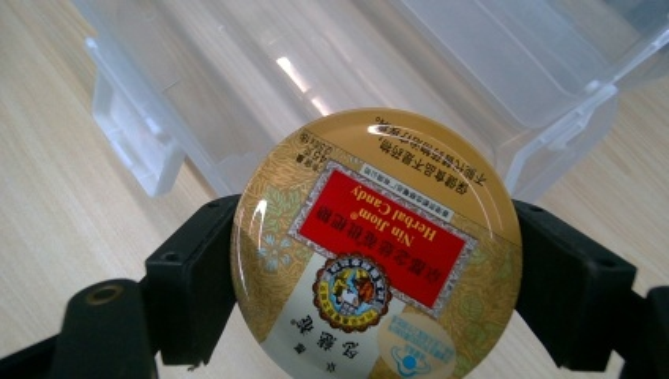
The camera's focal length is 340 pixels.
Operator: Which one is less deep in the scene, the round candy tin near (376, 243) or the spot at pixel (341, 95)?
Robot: the round candy tin near (376, 243)
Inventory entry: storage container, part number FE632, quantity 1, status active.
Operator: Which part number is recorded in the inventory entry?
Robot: FE632
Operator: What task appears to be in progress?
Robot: The gripper appears to be placing an item into a container or removing it from one.
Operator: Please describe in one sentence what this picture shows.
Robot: A black gripper holds a round, gold-coloured tin of Nin Jiom Herbal Candy, seen upside down, in front of an open, clear plastic container on a pale surface.
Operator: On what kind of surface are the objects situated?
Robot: A light wood-grain surface.
